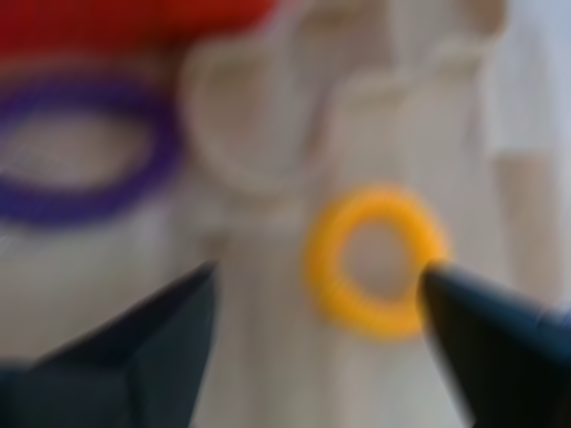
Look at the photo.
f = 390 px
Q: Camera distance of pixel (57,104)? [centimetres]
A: 10.6 cm
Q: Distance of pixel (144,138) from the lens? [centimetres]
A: 11.5 cm
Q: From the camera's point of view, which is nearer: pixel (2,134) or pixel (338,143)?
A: Pixel (2,134)
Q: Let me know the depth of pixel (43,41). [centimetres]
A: 9.7 cm
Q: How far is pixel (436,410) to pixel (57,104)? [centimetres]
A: 15.4 cm
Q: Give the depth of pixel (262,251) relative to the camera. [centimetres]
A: 12.2 cm
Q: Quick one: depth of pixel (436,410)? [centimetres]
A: 13.2 cm
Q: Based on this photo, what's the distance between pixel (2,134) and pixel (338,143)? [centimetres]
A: 10.0 cm
